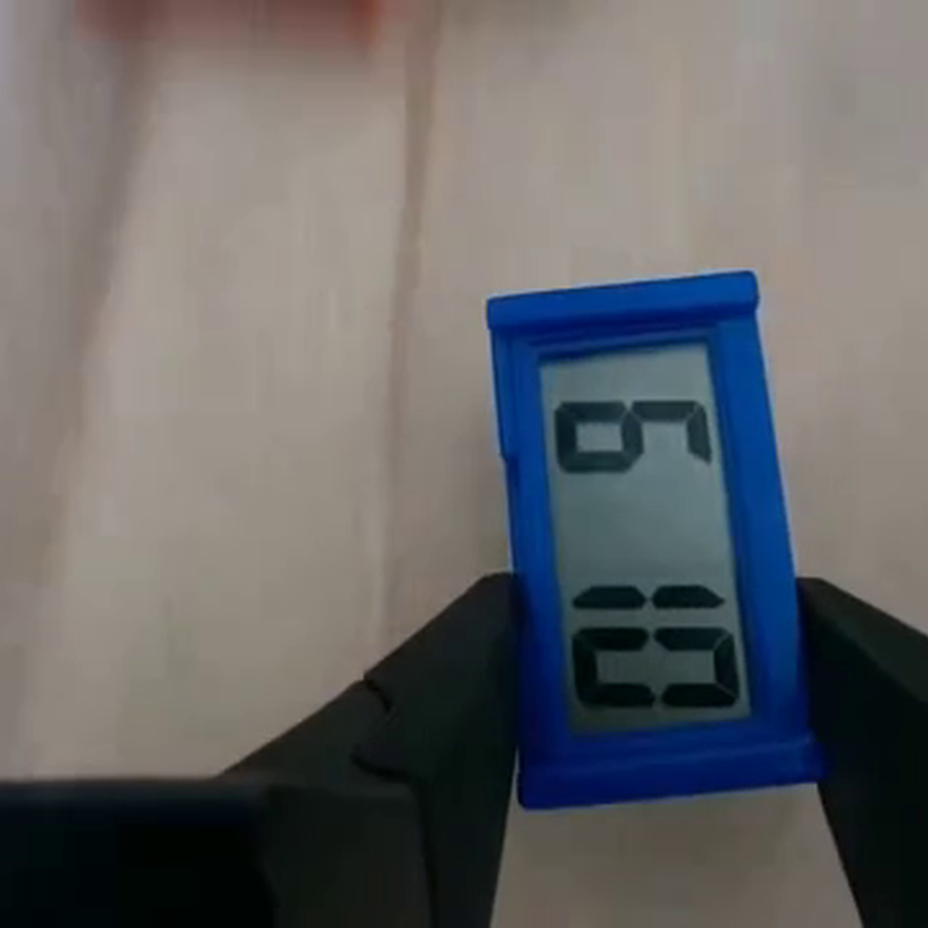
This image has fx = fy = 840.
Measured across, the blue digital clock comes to 32 millimeters.
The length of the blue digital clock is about 60 millimeters.
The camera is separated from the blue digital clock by 98 millimeters.
